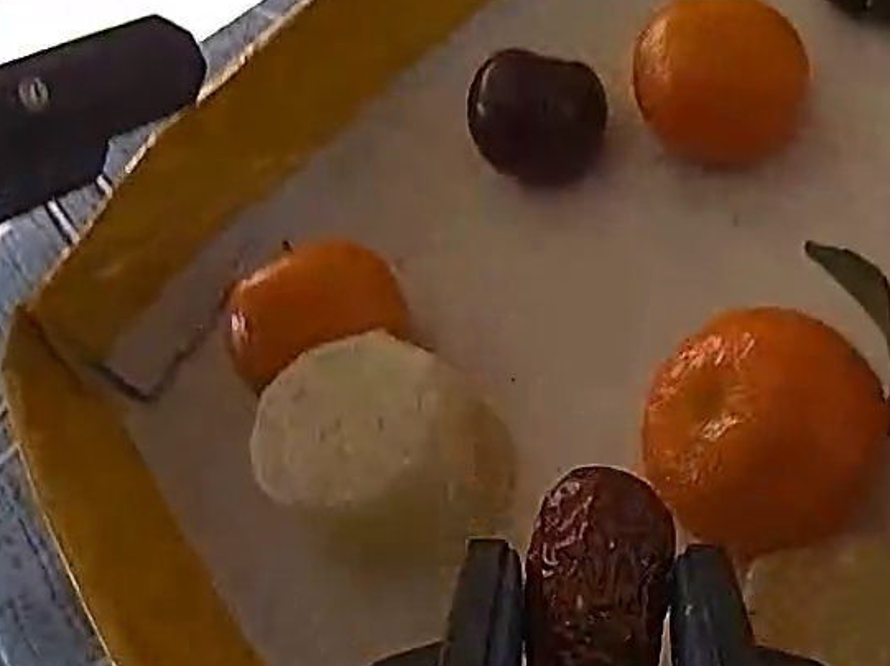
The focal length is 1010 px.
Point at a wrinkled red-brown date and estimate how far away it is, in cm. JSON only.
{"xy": [594, 610], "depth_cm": 11.1}
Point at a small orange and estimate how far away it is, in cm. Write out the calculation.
Position in the image: (315, 306)
Edges: (227, 336), (391, 274)
Apparent size = √((391 − 227)² + (336 − 274)²) = 175 px
Actual size ≈ 3.3 cm
Distance from the camera = focal length × actual size ÷ apparent size = 1010 × 3.3 ÷ 175 = 19.0 cm
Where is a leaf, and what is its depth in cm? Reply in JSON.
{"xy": [864, 291], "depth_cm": 17.3}
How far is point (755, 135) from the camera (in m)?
0.187
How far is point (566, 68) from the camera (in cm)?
19.9
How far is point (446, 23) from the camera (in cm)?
23.6
